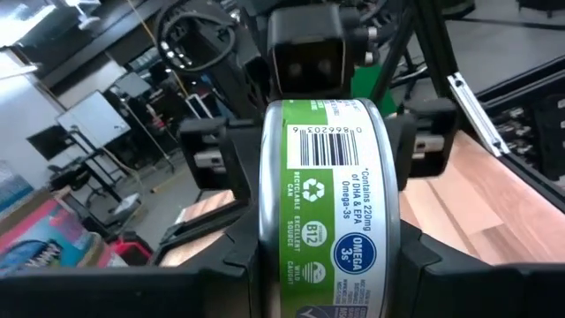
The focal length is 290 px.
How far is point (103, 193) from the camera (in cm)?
431.3
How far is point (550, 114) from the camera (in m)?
0.492
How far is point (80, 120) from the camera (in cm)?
398.6
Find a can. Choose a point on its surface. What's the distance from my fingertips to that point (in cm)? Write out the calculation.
Where the fingertips would meet: at (311, 211), depth ~ 11.0 cm
Can: at (330, 213), depth ~ 6.8 cm
Ahead = object depth - fingertip depth = 6.8 - 11.0 = -4.2 cm
Right of the fingertips ~ 0.1 cm
Down from the fingertips ~ -0.7 cm
Straight-line distance = sqrt(ahead**2 + right**2 + down**2) = sqrt((-4.2)**2 + 0.1**2 + (-0.7)**2) = 4.3 cm
